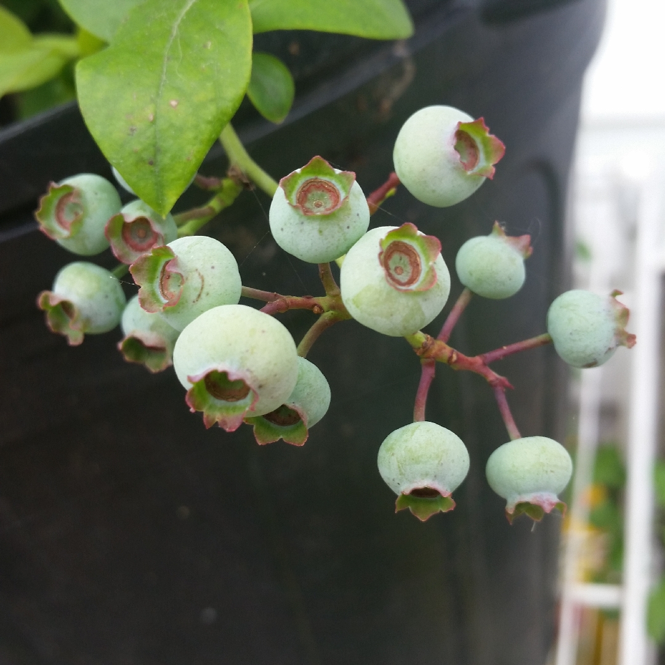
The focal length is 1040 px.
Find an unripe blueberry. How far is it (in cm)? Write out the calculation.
Location: (235, 364)
Endpoints: (174, 368), (297, 360)
Apparent size = √((297 - 174)² + (368 - 360)²) = 123 px
True size ≈ 1.1 cm
Distance = focal length × true size / apparent size = 1040 × 1.1 / 123 = 9.3 cm
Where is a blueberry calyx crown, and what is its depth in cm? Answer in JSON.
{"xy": [317, 188], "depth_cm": 10.4}
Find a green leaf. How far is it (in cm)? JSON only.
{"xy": [271, 87], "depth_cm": 14.0}
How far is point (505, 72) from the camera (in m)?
0.169
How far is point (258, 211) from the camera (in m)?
0.150
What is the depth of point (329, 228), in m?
0.104
